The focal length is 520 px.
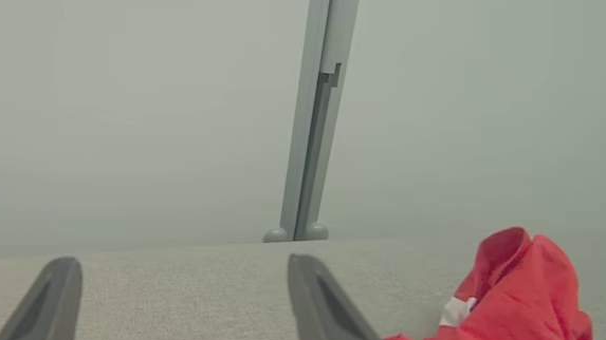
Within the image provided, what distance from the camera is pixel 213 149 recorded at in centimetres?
76.0

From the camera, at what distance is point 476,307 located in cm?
32.5

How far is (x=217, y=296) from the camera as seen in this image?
42.5 centimetres

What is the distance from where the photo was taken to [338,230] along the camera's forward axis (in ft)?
2.97

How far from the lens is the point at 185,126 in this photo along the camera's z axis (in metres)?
0.73

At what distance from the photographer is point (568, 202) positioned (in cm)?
106.0

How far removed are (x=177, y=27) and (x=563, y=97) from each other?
0.65 metres

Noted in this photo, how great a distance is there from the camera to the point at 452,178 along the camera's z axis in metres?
0.95

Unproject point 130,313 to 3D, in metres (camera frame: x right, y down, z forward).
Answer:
(-0.132, 0.112, 0.383)

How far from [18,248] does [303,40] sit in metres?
0.51

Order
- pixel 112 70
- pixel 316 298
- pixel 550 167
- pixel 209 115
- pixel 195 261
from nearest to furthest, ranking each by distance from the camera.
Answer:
pixel 316 298
pixel 195 261
pixel 112 70
pixel 209 115
pixel 550 167

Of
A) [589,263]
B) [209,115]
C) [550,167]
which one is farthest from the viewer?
[550,167]

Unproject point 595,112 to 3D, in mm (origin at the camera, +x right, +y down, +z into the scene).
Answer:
(485, -95, 997)

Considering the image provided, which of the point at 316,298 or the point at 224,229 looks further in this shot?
the point at 224,229

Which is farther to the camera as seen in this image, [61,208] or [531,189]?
[531,189]

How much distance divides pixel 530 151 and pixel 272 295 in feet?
2.27

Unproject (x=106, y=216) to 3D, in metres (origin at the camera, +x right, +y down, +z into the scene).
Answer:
(-0.288, 0.070, 0.733)

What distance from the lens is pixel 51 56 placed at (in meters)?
0.62

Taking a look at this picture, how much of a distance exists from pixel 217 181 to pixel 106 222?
178mm

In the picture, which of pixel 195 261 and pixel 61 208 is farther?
pixel 61 208

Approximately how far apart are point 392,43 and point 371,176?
0.697 feet

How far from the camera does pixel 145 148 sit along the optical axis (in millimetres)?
720

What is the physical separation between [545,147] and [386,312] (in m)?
0.67
